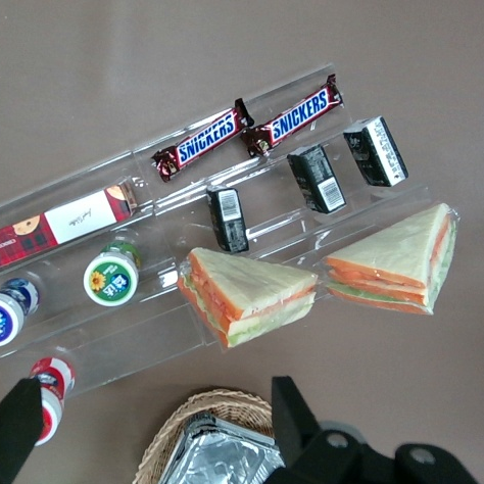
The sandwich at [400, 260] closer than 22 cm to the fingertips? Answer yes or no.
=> no
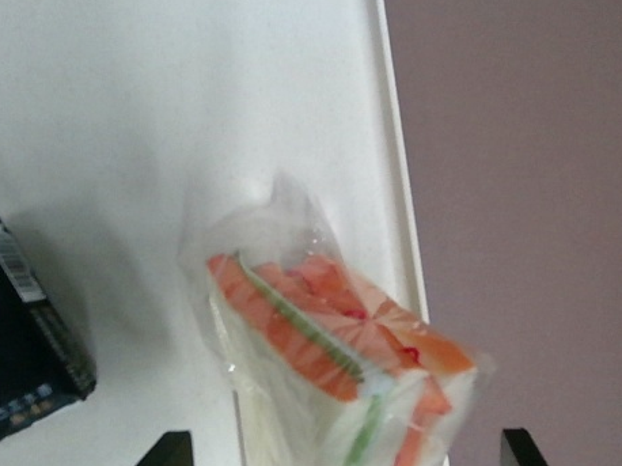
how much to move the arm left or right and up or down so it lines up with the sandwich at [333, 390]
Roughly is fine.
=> Roughly 0 cm to the left and 2 cm up.
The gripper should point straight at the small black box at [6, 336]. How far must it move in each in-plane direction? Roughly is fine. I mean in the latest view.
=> You'd go 12 cm to the left and 2 cm up.
